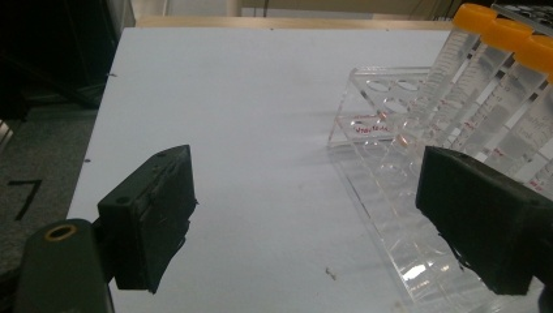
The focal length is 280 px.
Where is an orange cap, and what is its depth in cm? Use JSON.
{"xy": [508, 33], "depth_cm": 14.8}
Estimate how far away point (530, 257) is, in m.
0.067
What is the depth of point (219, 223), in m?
0.184
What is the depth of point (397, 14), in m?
1.653
